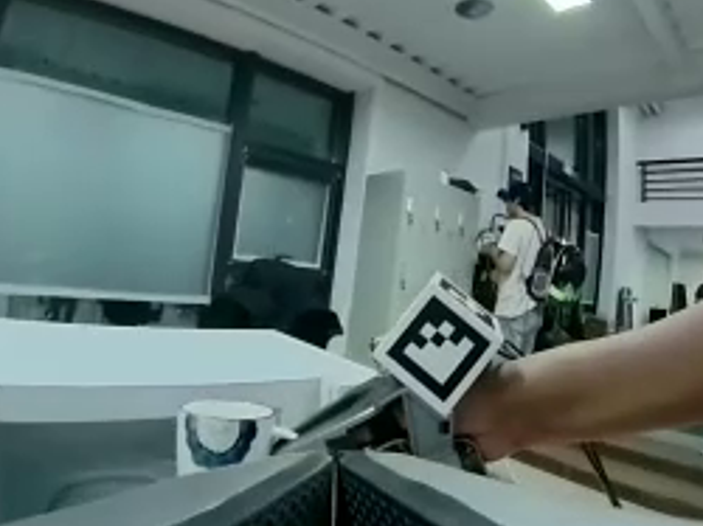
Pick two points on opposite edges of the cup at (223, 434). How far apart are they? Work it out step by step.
True size ~ 7.1 cm
Endpoints: (178, 438), (277, 431)
Size in pixels = sqrt((277 - 178)**2 + (438 - 431)**2) = 99 px
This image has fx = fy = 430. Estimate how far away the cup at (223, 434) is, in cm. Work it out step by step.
Distance = focal length * true size / size in pixels = 430 * 7.1 / 99 = 30.8 cm
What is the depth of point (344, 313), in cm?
332.0
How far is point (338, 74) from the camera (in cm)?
327.6
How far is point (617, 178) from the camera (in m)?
4.433
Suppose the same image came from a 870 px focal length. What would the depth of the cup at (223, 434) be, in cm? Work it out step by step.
Distance = focal length * true size / size in pixels = 870 * 7.1 / 99 = 62.4 cm
